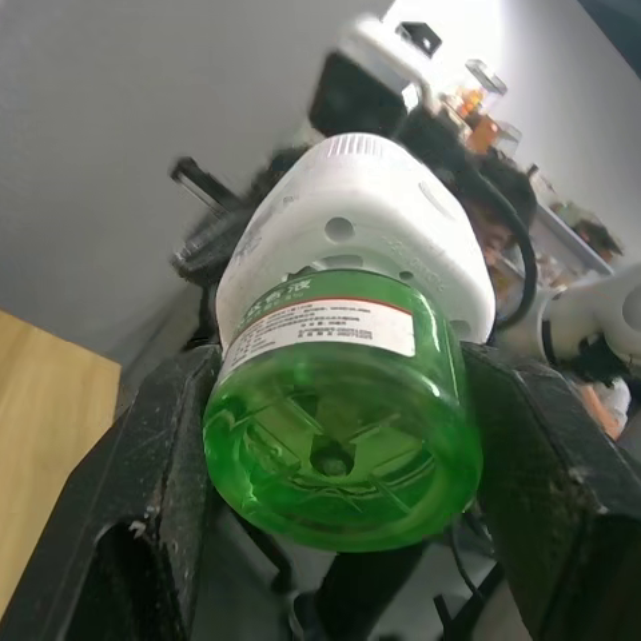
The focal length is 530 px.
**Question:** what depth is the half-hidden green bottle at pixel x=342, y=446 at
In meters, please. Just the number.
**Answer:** 0.081

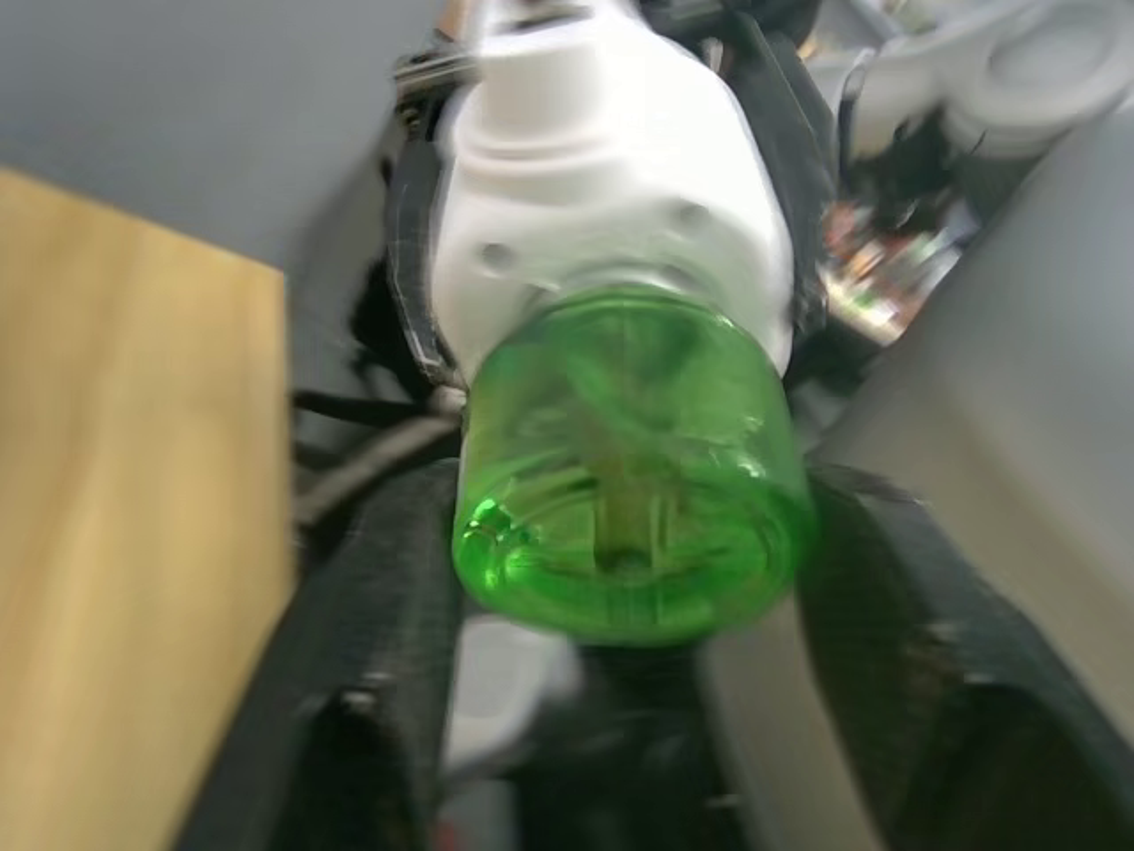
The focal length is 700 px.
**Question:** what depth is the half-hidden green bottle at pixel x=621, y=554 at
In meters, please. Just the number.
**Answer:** 0.078

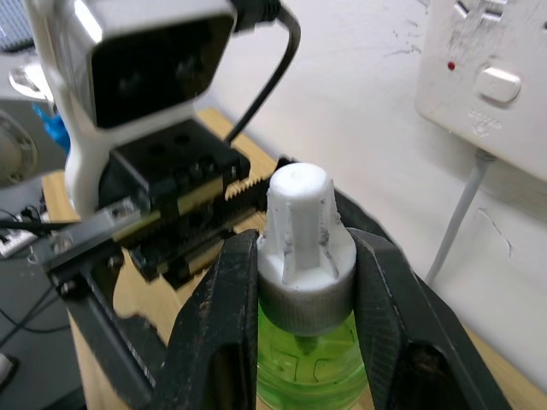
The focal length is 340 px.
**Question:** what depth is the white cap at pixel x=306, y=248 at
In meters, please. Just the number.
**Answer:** 0.076

